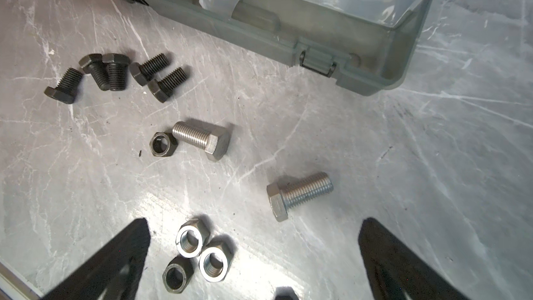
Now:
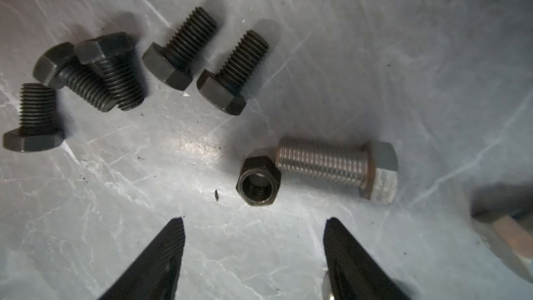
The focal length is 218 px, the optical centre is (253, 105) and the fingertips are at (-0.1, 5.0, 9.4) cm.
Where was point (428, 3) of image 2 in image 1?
[257, 74]
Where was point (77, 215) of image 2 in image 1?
[54, 152]
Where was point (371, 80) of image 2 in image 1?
[230, 103]
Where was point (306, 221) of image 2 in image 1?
[184, 180]
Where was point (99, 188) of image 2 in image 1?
[76, 136]
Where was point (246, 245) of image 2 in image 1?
[146, 191]
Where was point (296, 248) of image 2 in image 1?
[174, 198]
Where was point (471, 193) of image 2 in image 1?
[270, 177]
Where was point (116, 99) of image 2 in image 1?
[110, 85]
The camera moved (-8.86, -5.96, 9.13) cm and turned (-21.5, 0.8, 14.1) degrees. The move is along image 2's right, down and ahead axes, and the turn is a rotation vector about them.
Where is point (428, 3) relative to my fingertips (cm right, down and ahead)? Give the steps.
Same point in image 1: (257, 74)
Lens distortion: small
Without the rotation = (257, 74) rotated by (21.5, -0.8, -14.1) degrees = (234, -18)
Disparity in x = 234 - 428 = -194 px
Pixels from centre = 234 - 253 = -19 px
Depth = (focal length * move right - pixels from centre * move ahead) / disparity = (218 * (-8.86) - (-19) * 9.13) / (-194) = (-1931.48 - (-173.47)) / (-194) = -1758.01 / (-194) = 9.1 cm
Right of the camera ~ 7.3 cm
Down from the camera ~ -4.0 cm
Offset = (right, down, depth) - fingertips = (7.3, -4.0, 9.1) - (-0.1, 5.0, 9.4) = (7.4, -9.0, -0.3) cm
Would closing now pinch that exact spot? no
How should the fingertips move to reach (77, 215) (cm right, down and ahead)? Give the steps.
Same point in image 1: (54, 152)
Lens distortion: small
Without the rotation = (54, 152) rotated by (21.5, -0.8, -14.1) degrees = (65, 116)
Disparity in y = 116 - 215 = -99 px
Pixels from centre = 116 - 105 = 11 px
Depth = (focal length * move down - pixels from centre * move ahead) / disparity = (218 * (-5.96) - 11 * 9.13) / (-99) = (-1299.28 - 100.43) / (-99) = -1399.71 / (-99) = 14.1 cm
Right of the camera ~ -11.4 cm
Down from the camera ~ 6.7 cm
Offset = (right, down, depth) - fingertips = (-11.4, 6.7, 14.1) - (-0.1, 5.0, 9.4) = (-11.3, 1.7, 4.7) cm
Would closing now pinch that exact spot? no
